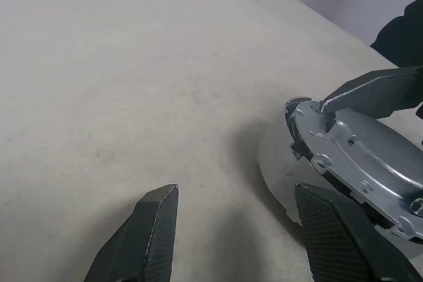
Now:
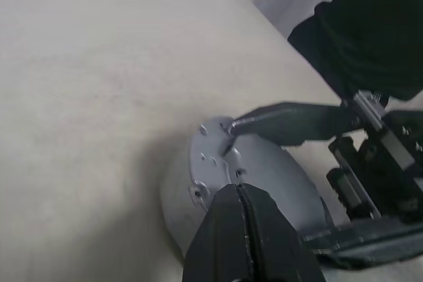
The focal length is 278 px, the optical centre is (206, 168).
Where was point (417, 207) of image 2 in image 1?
out of view
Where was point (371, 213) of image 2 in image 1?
out of view
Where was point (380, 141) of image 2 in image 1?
out of view
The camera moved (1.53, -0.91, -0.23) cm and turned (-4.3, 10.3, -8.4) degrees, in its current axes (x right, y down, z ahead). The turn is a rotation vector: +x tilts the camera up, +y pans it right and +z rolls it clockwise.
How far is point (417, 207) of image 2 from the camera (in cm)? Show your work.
Match in image 1: out of view, so can't triangulate
Depth by eye ~ 11.8 cm
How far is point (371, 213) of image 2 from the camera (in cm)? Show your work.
Match in image 1: out of view, so can't triangulate
Depth by eye ~ 13.2 cm
